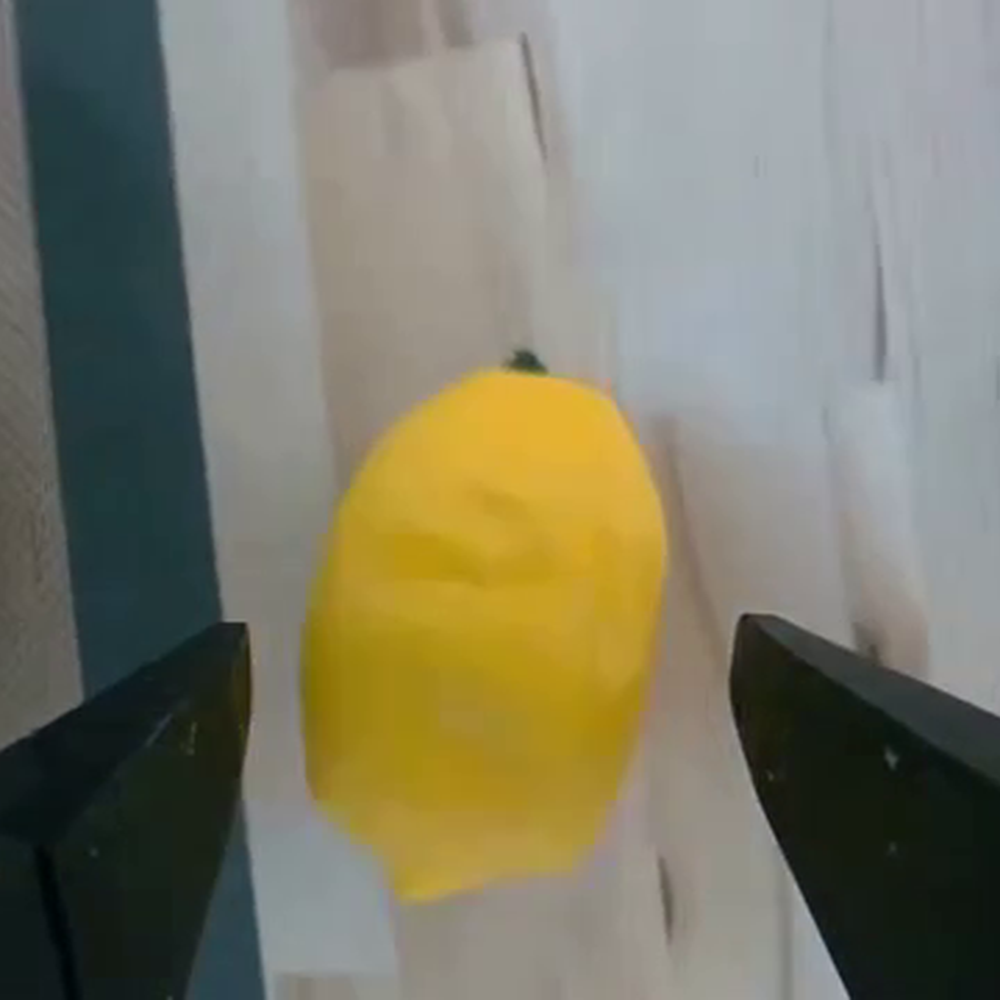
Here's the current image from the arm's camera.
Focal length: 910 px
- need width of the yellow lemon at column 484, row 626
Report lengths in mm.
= 42
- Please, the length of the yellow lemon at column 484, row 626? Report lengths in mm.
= 65
